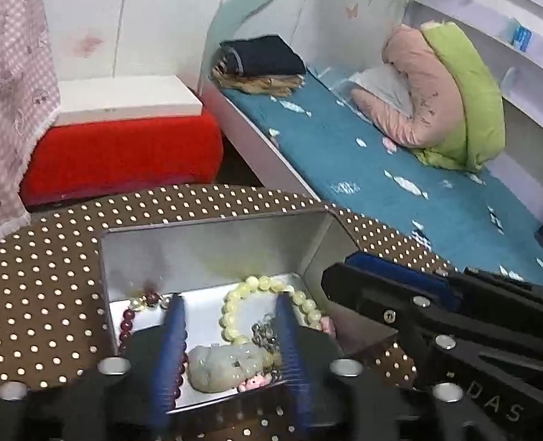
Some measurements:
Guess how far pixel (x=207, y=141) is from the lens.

Approximately 1.257 m.

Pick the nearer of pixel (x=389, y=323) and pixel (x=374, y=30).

Pixel (x=389, y=323).

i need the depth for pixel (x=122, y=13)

Approximately 1.045 m.

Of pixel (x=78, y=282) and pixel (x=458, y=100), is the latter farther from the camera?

Yep.

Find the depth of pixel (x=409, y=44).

Approximately 1.263 m.

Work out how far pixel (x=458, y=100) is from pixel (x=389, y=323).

Approximately 1.361 m.

